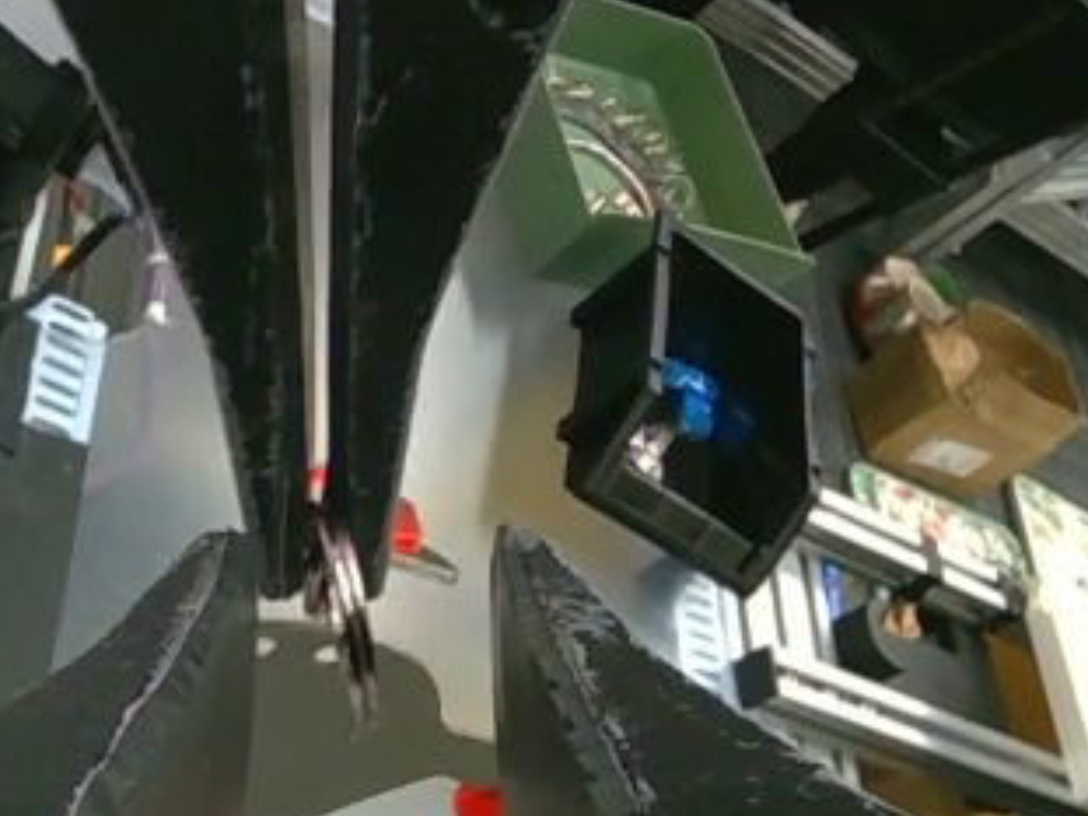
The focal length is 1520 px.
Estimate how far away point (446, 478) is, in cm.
75.2
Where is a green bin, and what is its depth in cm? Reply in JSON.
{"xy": [631, 50], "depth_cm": 104.6}
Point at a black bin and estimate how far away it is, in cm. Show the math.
Pixel: (690, 436)
Endpoints: (574, 325), (813, 490)
Apparent span = sqrt((813 - 574)**2 + (490 - 325)**2) = 290 px
True span ~ 15.9 cm
Distance from the camera = focal length * true span / apparent span = 1520 * 15.9 / 290 = 83.3 cm
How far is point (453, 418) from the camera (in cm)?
77.9
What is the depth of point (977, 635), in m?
0.98
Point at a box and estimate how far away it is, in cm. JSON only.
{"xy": [960, 390], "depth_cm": 258.7}
